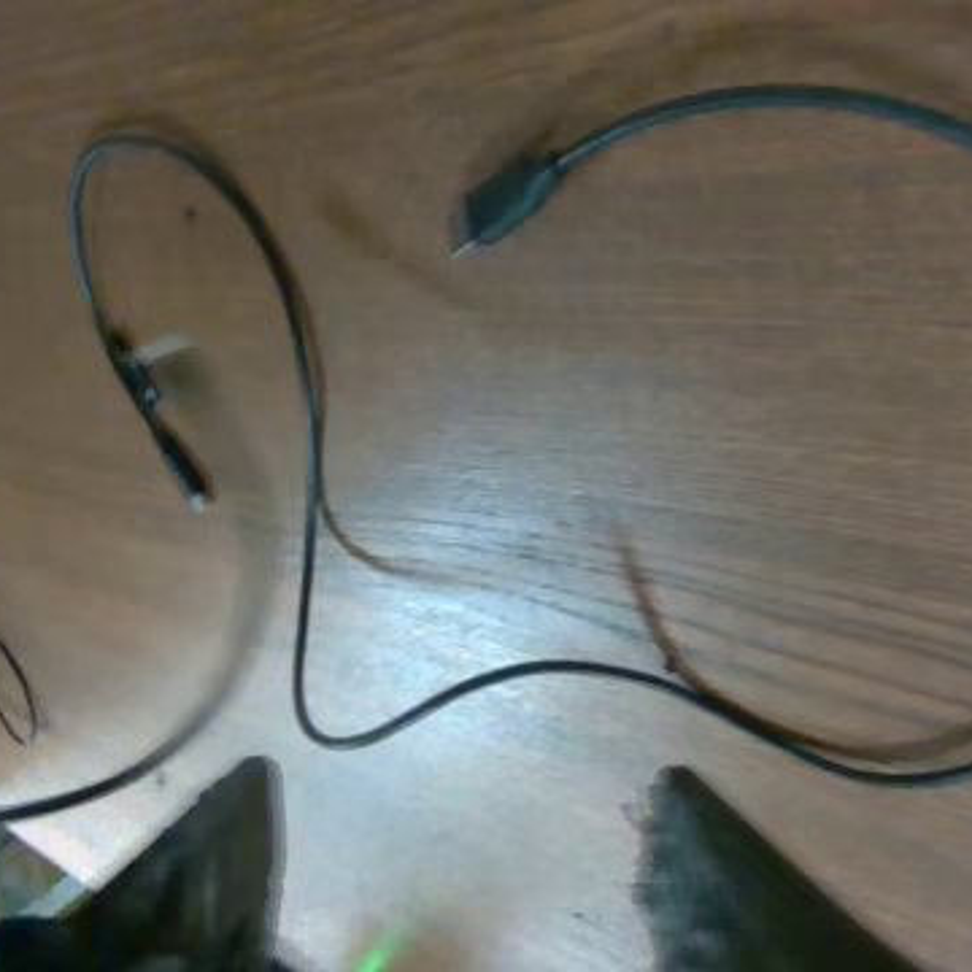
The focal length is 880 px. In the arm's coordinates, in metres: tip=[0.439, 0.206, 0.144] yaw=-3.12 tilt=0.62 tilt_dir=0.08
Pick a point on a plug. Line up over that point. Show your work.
Plug: pixel (514, 190)
Going straight down, the gripper lands at: (855, 399)
Gap right in the image ~ -0.095 m
Gap up in the image ~ 0.040 m
Image right, in the arm's axes = (cos(yaw), sin(yaw)) = (cos(-3.12), sin(-3.12)) = (-1.000, -0.022)
Image up, in the arm's axes = (-sin(yaw), cos(yaw)) = (0.022, -1.000)
Move = gap right * image right + gap up * image up = -0.095 * (-1.000, -0.022) + 0.040 * (0.022, -1.000) = (0.096, -0.038) m
Target = tip + move = (0.439, 0.206) + (0.096, -0.038) = (0.535, 0.168) m
Distance to move = sqrt(0.096**2 + (-0.038)**2) = 0.103 m
Lined up already (within 0.02 m)? 0.103 >= 0.02, so no
